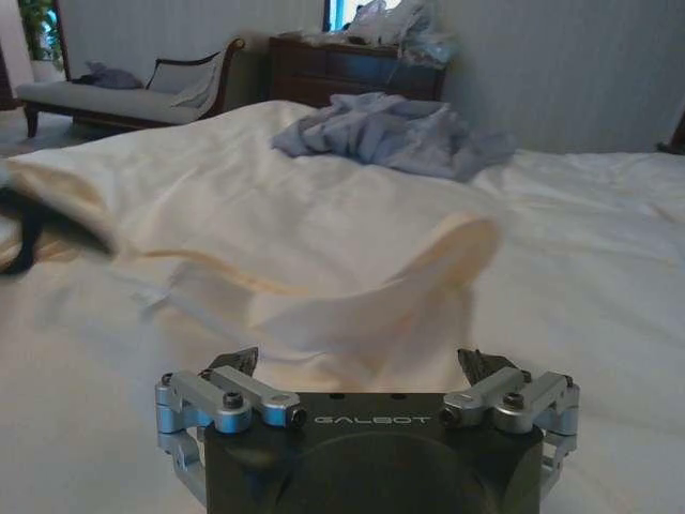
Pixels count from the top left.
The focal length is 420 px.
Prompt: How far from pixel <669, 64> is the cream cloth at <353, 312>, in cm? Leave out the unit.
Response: 344.6

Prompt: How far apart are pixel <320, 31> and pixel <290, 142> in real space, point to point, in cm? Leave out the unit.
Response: 251.1

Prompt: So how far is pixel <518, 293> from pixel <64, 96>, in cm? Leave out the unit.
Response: 361.7

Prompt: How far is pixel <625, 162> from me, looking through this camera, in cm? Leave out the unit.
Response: 115.0

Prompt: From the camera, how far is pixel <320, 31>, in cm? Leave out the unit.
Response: 293.6

